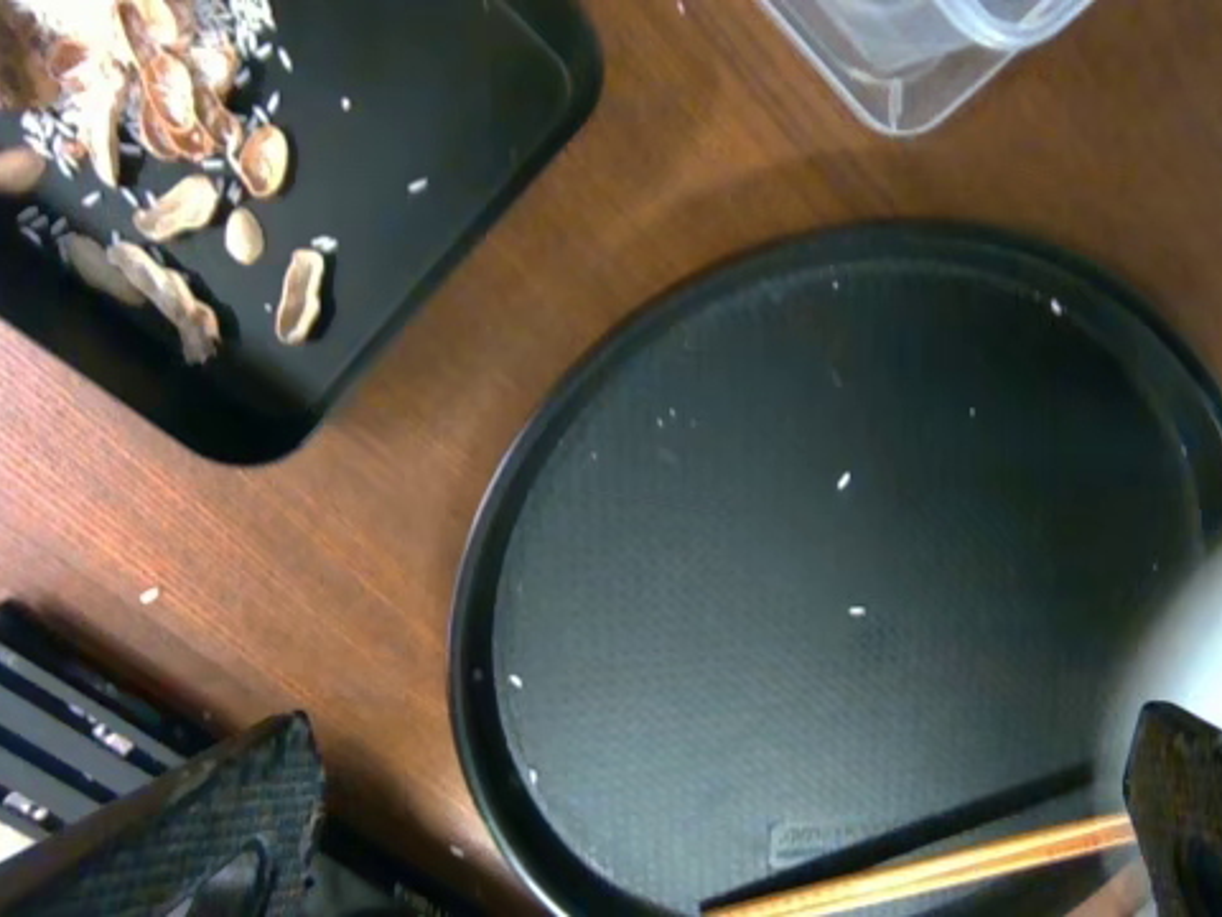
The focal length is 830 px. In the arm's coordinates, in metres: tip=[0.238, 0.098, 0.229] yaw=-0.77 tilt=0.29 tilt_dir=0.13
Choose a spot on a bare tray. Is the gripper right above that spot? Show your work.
Bare tray: pixel (859, 510)
Where the gripper would land: (618, 410)
Gap right in the picture ≈ 0.102 m
Gap up in the picture ≈ -0.046 m
Picture right, in the arm's axes = (cos(yaw), sin(yaw)) = (cos(-0.77), sin(-0.77)) = (0.718, -0.696)
Picture up, in the arm's axes = (-sin(yaw), cos(yaw)) = (0.696, 0.718)
Move = gap right × picture right + gap up × picture up = 0.102 × (0.718, -0.696) + (-0.046) × (0.696, 0.718) = (0.041, -0.104) m
Target = tip + move = (0.238, 0.098) + (0.041, -0.104) = (0.279, -0.006) m
Length of the move = √(0.041² + (-0.104)²) = 0.112 m
Lined up (within 0.02 m)? 0.112 ≥ 0.02, so no
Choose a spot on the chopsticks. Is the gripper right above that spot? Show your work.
Chopsticks: pixel (938, 864)
Where the gripper would land: (618, 410)
Gap right in the picture ≈ 0.152 m
Gap up in the picture ≈ -0.230 m
Picture right, in the arm's axes = (cos(yaw), sin(yaw)) = (cos(-0.77), sin(-0.77)) = (0.718, -0.696)
Picture up, in the arm's axes = (-sin(yaw), cos(yaw)) = (0.696, 0.718)
Move = gap right × picture right + gap up × picture up = 0.152 × (0.718, -0.696) + (-0.230) × (0.696, 0.718) = (-0.051, -0.271) m
Target = tip + move = (0.238, 0.098) + (-0.051, -0.271) = (0.187, -0.173) m
Length of the move = √((-0.051)² + (-0.271)²) = 0.276 m
Lined up (within 0.02 m)? 0.276 ≥ 0.02, so no
